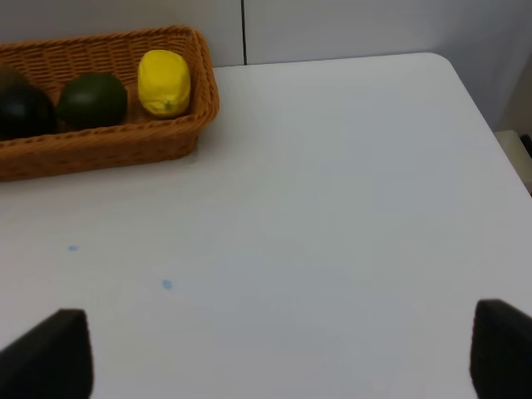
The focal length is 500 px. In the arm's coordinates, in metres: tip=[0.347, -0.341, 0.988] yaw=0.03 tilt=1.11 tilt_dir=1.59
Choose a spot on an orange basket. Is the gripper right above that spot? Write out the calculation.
Orange basket: at (100, 145)
Going straight down, the gripper lands: below the image
Offset right in the image ≈ -0.160 m
Offset up in the image ≈ 0.307 m
Image right, in the arm's axes = (cos(yaw), sin(yaw)) = (cos(0.03), sin(0.03)) = (1.000, 0.030)
Image up, in the arm's axes = (-sin(yaw), cos(yaw)) = (-0.030, 1.000)
Move = offset right · image right + offset up · image up = -0.160 · (1.000, 0.030) + 0.307 · (-0.030, 1.000) = (-0.169, 0.302) m
New position = tip + move = (0.347, -0.341) + (-0.169, 0.302) = (0.178, -0.039) m
Length of the move = √((-0.169)² + 0.302²) = 0.346 m
Lined up (within 0.02 m)? 0.346 ≥ 0.02, so no
